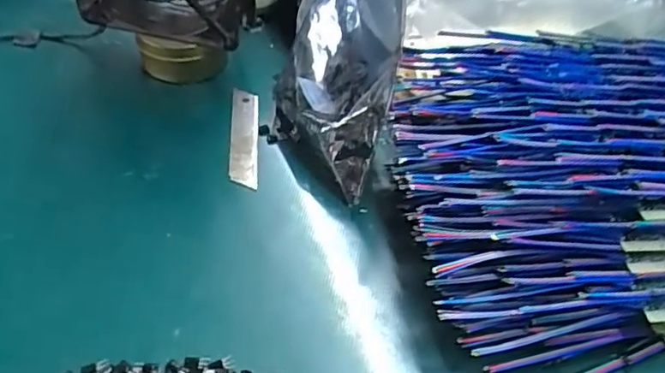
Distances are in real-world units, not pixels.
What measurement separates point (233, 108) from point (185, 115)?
36 mm

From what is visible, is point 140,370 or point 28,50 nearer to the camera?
point 140,370

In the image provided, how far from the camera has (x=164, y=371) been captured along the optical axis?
0.29 meters

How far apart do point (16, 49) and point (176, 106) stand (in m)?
0.14

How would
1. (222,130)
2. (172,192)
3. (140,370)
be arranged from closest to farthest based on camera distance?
(140,370) → (172,192) → (222,130)

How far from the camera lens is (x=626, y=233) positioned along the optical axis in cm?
28.8

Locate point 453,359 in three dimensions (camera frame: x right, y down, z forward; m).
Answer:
(0.059, 0.085, 0.297)

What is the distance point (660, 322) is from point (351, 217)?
0.558ft

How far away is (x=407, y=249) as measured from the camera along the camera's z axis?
353 mm

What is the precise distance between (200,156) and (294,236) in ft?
0.31

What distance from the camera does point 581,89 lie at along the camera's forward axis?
1.147ft

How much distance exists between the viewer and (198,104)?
1.440ft

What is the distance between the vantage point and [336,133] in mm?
366

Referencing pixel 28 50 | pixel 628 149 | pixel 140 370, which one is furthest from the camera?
pixel 28 50

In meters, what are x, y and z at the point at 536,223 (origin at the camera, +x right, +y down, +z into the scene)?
(0.098, 0.018, 0.291)

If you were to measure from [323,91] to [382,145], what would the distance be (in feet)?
0.20

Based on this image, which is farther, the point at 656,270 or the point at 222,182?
the point at 222,182

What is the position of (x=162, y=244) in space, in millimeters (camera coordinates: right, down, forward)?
(-96, 33, 345)

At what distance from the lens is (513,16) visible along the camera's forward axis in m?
0.45

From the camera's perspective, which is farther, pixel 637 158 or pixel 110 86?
pixel 110 86

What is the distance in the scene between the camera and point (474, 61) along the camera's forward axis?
0.35m

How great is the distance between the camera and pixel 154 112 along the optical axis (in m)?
0.44

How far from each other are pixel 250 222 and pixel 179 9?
166 mm
